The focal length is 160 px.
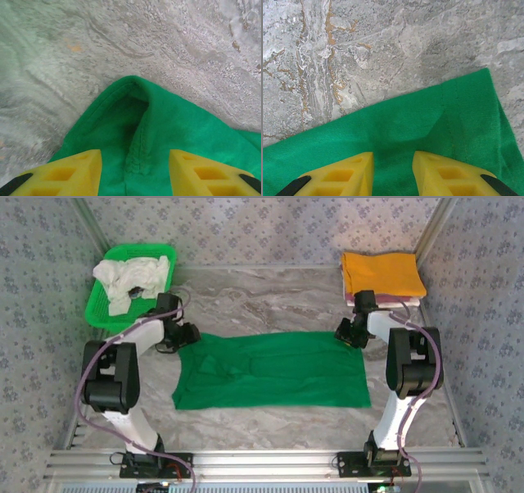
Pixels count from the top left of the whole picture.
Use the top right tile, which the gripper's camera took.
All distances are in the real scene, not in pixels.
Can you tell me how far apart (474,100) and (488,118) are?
0.036 feet

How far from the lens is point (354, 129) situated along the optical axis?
9.9cm

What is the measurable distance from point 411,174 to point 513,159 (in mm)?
54

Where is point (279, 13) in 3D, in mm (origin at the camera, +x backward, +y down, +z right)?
(-101, -54, -73)

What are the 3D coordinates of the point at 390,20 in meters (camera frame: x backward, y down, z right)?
(-0.082, -0.040, -0.002)

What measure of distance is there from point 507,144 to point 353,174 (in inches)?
2.92

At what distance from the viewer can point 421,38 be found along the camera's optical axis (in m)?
0.079

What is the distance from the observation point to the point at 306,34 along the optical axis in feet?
0.321

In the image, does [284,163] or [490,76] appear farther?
[284,163]

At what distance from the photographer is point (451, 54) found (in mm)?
77

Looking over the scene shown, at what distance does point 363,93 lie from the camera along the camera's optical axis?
3.74 inches

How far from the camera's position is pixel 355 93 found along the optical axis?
97mm

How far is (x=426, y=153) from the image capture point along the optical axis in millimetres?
85

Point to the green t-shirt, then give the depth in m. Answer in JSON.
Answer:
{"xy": [385, 122], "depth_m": 0.092}

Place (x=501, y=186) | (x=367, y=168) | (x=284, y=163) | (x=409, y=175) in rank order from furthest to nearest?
(x=284, y=163), (x=409, y=175), (x=367, y=168), (x=501, y=186)

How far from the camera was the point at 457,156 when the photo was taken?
0.278 ft

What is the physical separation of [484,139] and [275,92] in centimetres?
14.0
